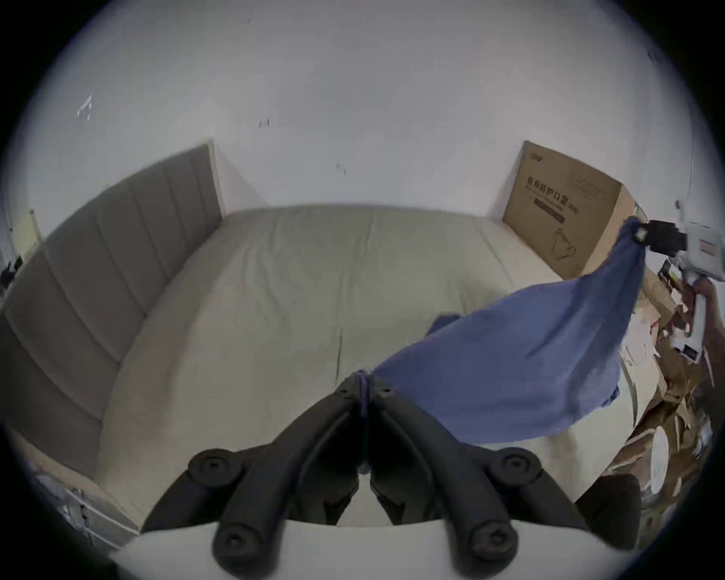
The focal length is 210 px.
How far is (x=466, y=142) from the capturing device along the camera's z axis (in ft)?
2.527

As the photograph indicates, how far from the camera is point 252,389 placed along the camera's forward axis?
318mm

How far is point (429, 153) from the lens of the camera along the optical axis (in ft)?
2.660

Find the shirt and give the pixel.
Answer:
[510, 352]

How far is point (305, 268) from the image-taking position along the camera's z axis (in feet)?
1.859

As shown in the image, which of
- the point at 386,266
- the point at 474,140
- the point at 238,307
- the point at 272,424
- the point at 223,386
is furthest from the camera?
the point at 474,140

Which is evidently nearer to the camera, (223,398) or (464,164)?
(223,398)

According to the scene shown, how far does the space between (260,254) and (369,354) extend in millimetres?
459

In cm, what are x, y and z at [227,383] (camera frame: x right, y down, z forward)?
(-24.6, 16.9, 31.8)

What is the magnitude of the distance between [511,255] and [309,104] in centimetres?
101.7

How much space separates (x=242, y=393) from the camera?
30.9 cm

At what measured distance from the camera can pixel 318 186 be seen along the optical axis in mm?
880

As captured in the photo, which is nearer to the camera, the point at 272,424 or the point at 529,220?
the point at 272,424

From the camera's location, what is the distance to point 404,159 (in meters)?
0.828

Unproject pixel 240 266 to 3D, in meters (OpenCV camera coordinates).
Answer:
(-0.360, -0.074, 0.564)

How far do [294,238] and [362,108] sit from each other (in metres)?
0.606

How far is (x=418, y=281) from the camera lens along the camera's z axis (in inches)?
21.72

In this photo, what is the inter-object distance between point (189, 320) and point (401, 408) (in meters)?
0.547
